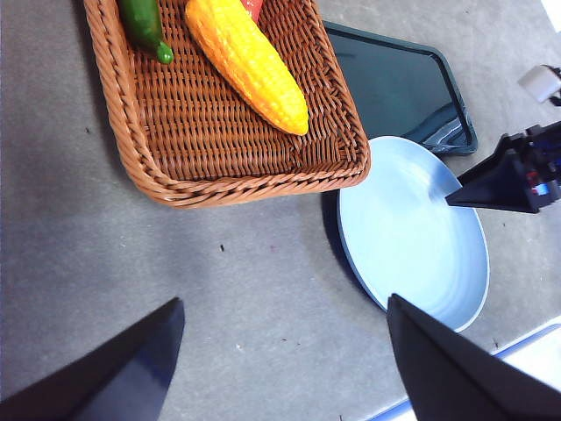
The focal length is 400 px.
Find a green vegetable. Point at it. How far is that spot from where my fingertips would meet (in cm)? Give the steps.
Where the fingertips would meet: pixel (290, 306), depth ≈ 12.3 cm
Green vegetable: pixel (145, 25), depth ≈ 28.5 cm
Ahead = object depth - fingertip depth = 28.5 - 12.3 = 16.2 cm
Right of the fingertips ≈ -10.2 cm
Down from the fingertips ≈ -16.2 cm
Straight-line distance = √(ahead² + right² + down²) = √(16.2² + (-10.2)² + (-16.2)²) = 25.1 cm
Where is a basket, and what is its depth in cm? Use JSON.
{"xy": [255, 179], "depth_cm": 26.0}
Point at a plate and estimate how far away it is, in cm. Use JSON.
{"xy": [412, 237], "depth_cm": 41.7}
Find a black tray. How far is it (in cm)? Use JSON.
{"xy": [394, 83], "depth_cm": 49.5}
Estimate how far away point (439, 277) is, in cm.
41.7
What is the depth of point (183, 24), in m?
0.338
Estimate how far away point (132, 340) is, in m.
0.093
